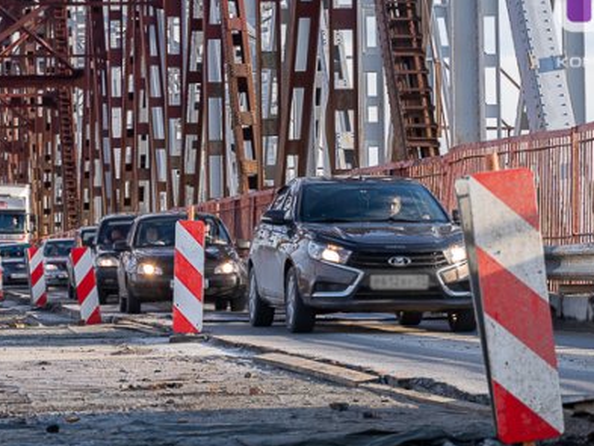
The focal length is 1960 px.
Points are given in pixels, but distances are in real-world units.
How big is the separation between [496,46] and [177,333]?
47.1ft

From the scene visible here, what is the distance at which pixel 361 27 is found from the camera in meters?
40.5

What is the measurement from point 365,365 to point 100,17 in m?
50.8

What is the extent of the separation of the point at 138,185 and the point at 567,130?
32895 mm

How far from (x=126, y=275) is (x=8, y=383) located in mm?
16172

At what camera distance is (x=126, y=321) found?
2414 centimetres

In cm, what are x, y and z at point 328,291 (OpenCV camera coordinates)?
(30, 65, 1863)

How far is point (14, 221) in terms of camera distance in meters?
65.0

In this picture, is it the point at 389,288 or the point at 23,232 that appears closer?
the point at 389,288

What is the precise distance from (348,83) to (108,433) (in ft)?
154

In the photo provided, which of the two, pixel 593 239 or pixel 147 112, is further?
pixel 147 112

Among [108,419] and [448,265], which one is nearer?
[108,419]

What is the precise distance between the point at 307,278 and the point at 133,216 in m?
16.5

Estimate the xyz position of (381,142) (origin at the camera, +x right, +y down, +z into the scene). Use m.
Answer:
(1.77, -1.68, 41.16)

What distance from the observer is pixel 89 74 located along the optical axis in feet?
206

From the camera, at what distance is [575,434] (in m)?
7.50

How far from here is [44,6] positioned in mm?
59498

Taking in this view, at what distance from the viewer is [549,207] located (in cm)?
2156

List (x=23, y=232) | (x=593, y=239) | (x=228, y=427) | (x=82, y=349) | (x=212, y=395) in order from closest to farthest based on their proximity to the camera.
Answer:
1. (x=228, y=427)
2. (x=212, y=395)
3. (x=82, y=349)
4. (x=593, y=239)
5. (x=23, y=232)

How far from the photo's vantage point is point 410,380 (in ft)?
35.1

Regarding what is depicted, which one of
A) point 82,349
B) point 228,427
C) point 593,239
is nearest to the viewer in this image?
point 228,427

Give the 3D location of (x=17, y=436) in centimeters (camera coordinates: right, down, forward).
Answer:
(-116, 89, 815)

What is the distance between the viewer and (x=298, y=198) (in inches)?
790
